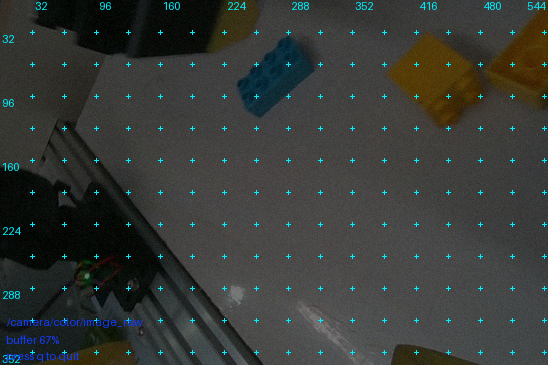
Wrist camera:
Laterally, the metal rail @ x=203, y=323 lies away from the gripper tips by 0.05m to the left.
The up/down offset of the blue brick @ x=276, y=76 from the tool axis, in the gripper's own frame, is 0.05m up.
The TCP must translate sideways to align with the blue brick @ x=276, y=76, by 0.01m to the right.
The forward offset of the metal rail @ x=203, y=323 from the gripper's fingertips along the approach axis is 0.20m.
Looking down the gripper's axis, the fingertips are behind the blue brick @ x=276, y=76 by 0.26m.
